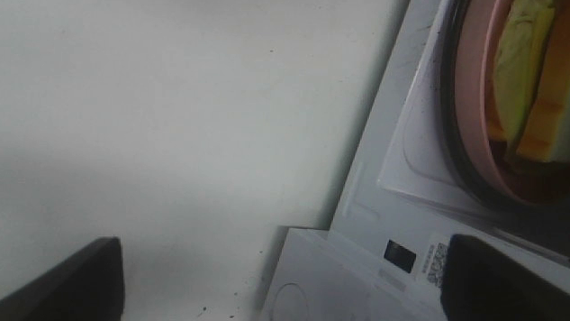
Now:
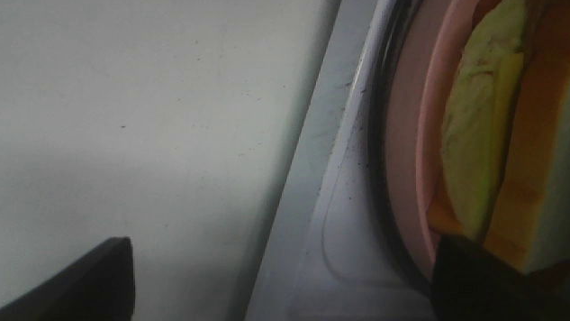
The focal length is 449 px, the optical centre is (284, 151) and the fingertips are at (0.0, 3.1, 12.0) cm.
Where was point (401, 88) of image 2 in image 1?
[471, 25]
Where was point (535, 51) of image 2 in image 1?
[563, 7]
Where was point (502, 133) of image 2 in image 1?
[536, 67]
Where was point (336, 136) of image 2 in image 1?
[418, 63]
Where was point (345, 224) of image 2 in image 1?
[418, 132]
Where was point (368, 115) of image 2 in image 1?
[441, 51]
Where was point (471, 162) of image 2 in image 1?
[514, 87]
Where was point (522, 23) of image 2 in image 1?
out of view
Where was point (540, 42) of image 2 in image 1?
[567, 1]
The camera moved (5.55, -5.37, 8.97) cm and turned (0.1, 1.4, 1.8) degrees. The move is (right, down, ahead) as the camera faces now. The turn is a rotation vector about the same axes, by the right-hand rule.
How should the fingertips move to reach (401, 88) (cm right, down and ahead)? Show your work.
Match in image 1: (471, 25)
Lens distortion: small
Corrected for the turn = (471, 25) rotated by (-0.1, -1.4, -1.8) degrees = (454, 21)
Parallax in y = 21 - 88 = -67 px
Pixels from centre = 21 - 151 = -130 px
Depth = (focal length · move down - pixels from centre · move ahead) / parallax = (449 · (-5.37) - (-130) · 8.97) / (-67) = (-2411.13 - (-1166.1)) / (-67) = -1245.03 / (-67) = 18.6 cm
Right of the camera = (x - centre x) · depth / focal length = (401 - 284) · 18.6 / 449 = 4.8 cm
Down from the camera = (y - centre y) · depth / focal length = (88 - 151) · 18.6 / 449 = -2.6 cm
From the fingertips = (right, down, depth) - fingertips = (4.8, -2.6, 18.6) - (0.0, 3.1, 12.0) = (4.8, -5.7, 6.6) cm
Between the fingers? no
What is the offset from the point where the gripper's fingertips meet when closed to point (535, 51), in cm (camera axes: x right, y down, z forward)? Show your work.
Match in image 1: (563, 7)
Lens distortion: small
Corrected for the turn = (563, 7) rotated by (-0.1, -1.4, -1.8) degrees = (543, 2)
Parallax in y = 2 - 51 = -49 px
Pixels from centre = 2 - 151 = -149 px
Depth = (focal length · move down - pixels from centre · move ahead) / parallax = (449 · (-5.37) - (-149) · 8.97) / (-49) = (-2411.13 - (-1336.53)) / (-49) = -1074.6 / (-49) = 21.9 cm
Right of the camera ≈ 12.1 cm
Down from the camera ≈ -4.8 cm
From the fingertips = (right, down, depth) - fingertips = (12.1, -4.8, 21.9) - (0.0, 3.1, 12.0) = (12.1, -7.9, 9.9) cm
Between the fingers? no
